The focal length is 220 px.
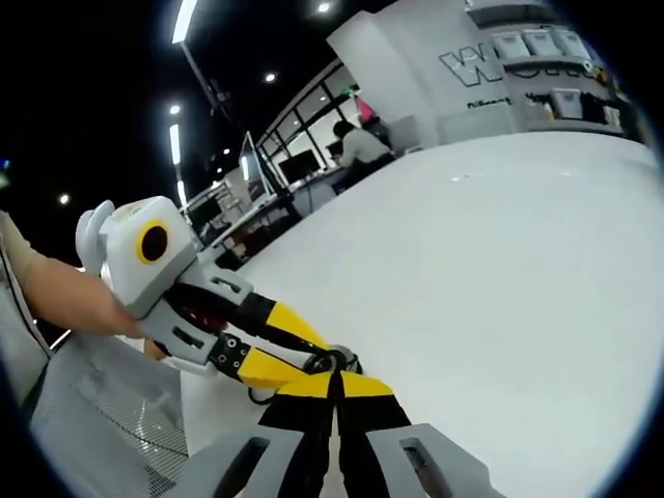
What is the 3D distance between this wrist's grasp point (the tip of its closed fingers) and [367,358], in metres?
0.033

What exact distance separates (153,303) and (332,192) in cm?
206.8

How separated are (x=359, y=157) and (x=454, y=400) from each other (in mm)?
2077

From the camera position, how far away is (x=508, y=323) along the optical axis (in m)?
0.109

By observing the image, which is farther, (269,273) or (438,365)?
(269,273)

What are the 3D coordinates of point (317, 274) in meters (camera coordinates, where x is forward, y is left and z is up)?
(0.309, 0.024, -0.016)

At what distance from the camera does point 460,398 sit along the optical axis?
0.297 ft

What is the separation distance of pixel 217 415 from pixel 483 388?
221mm

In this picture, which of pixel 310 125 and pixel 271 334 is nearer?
pixel 271 334

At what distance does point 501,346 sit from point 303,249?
381 mm

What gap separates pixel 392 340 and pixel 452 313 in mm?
50

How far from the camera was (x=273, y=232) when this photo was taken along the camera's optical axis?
2839 mm

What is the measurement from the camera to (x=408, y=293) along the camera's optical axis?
0.620 feet

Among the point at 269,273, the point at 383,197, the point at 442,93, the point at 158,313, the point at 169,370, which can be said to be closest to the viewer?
the point at 158,313

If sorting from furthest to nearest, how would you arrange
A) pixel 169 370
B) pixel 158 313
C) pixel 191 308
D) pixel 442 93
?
pixel 442 93 → pixel 169 370 → pixel 191 308 → pixel 158 313

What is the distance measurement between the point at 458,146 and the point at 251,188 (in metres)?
0.850

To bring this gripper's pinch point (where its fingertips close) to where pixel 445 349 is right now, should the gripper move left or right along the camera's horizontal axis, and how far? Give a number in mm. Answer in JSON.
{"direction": "right", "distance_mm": 69}

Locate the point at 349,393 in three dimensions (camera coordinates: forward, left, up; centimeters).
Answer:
(8.0, -0.6, -5.4)

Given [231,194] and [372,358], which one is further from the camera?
[231,194]

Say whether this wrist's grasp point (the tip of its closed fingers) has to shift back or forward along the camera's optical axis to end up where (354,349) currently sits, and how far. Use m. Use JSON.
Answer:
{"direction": "forward", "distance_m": 0.039}

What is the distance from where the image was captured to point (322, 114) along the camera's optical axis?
318.0cm

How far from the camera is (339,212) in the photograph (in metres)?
0.556

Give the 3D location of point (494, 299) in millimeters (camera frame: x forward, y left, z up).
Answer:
(131, -119, -27)

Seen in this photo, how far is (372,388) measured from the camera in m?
0.083

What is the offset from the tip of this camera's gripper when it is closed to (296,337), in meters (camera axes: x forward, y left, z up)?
(0.017, 0.030, 0.011)

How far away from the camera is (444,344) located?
0.127 m

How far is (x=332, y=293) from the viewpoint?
0.819 feet
